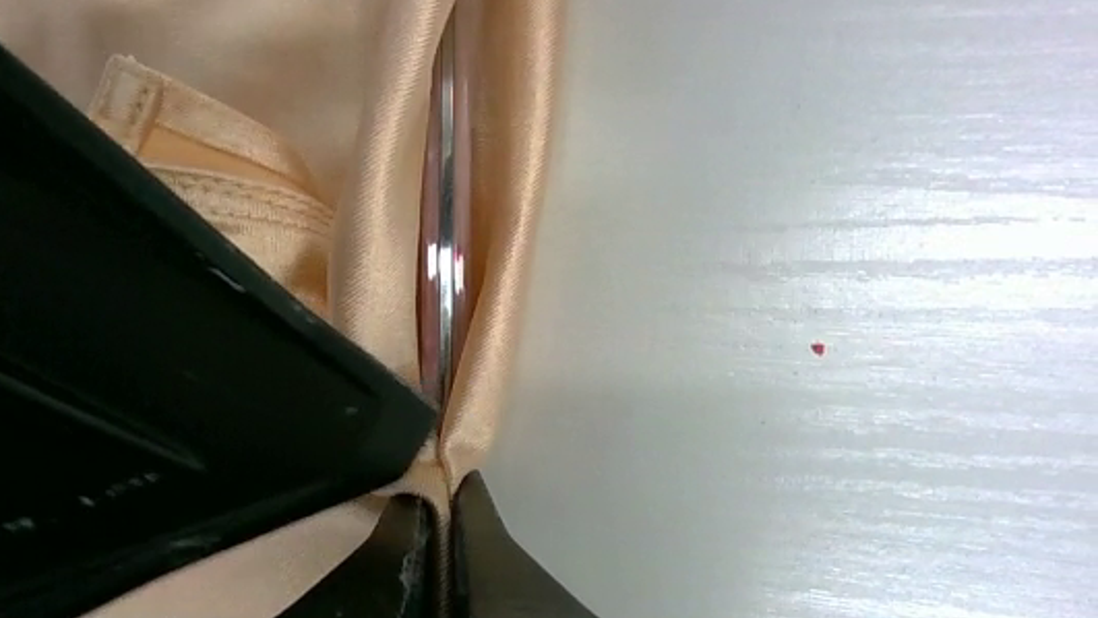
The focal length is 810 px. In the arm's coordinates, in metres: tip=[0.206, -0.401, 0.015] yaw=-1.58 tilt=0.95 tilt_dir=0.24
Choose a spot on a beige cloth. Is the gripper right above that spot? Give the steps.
Beige cloth: at (273, 21)
Where the gripper would land: (444, 487)
Offset right in the picture ~ -0.032 m
Offset up in the picture ~ 0.091 m
Picture right, in the arm's axes = (cos(yaw), sin(yaw)) = (cos(-1.58), sin(-1.58)) = (-0.009, -1.000)
Picture up, in the arm's axes = (-sin(yaw), cos(yaw)) = (1.000, -0.009)
Move = offset right * picture right + offset up * picture up = -0.032 * (-0.009, -1.000) + 0.091 * (1.000, -0.009) = (0.091, 0.031) m
Goal = tip + move = (0.206, -0.401) + (0.091, 0.031) = (0.297, -0.370) m
Length of the move = sqrt(0.091**2 + 0.031**2) = 0.096 m
Lined up (within 0.02 m)? 0.096 >= 0.02, so no
